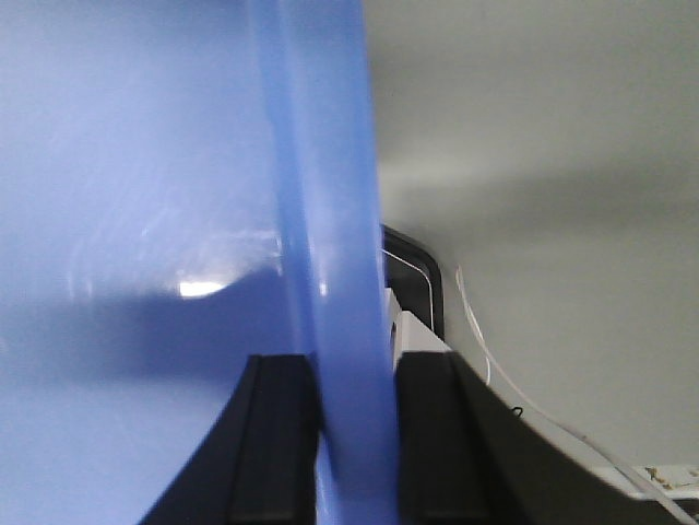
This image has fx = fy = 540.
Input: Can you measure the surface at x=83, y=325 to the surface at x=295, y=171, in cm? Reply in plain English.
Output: I'd say 6.8 cm.
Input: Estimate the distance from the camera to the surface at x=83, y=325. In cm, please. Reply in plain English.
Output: It's 14.1 cm away.
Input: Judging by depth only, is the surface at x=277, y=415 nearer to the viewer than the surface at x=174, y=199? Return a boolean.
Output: true
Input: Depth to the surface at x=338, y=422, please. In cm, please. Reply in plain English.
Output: I'd estimate 10.5 cm.
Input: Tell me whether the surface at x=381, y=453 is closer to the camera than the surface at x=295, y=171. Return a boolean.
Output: true
